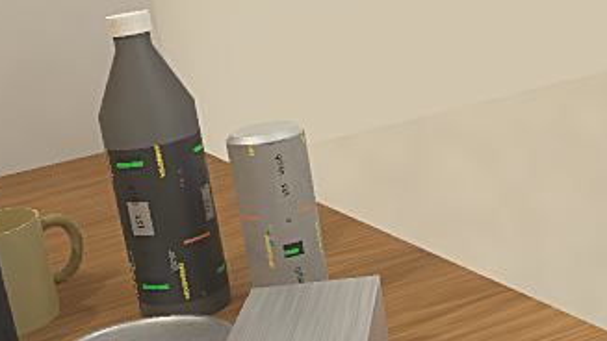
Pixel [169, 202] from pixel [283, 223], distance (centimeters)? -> 9.0
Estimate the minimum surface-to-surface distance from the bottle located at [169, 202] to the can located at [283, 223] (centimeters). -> 3.6
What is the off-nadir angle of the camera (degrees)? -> 77
